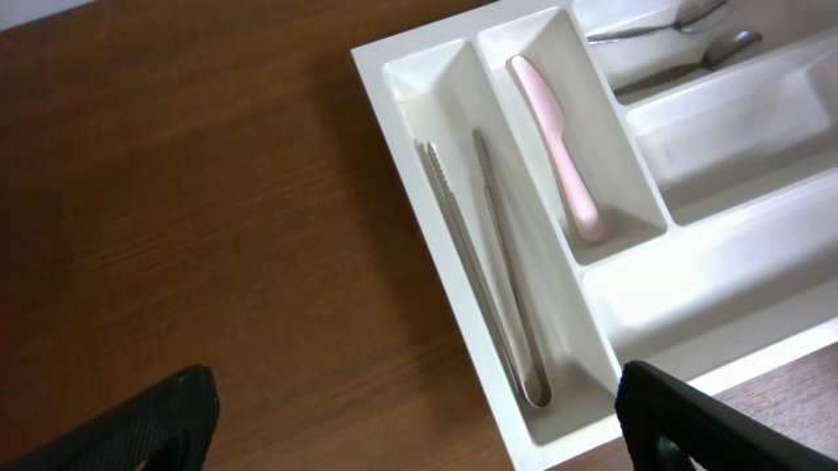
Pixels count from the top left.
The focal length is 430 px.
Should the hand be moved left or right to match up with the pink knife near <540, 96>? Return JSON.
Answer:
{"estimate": "right"}
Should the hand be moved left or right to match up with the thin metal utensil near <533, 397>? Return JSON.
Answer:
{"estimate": "right"}
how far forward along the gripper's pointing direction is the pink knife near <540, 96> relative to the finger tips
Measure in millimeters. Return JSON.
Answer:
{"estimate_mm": 318}
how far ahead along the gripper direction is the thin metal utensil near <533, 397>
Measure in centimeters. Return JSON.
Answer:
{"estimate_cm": 17.6}
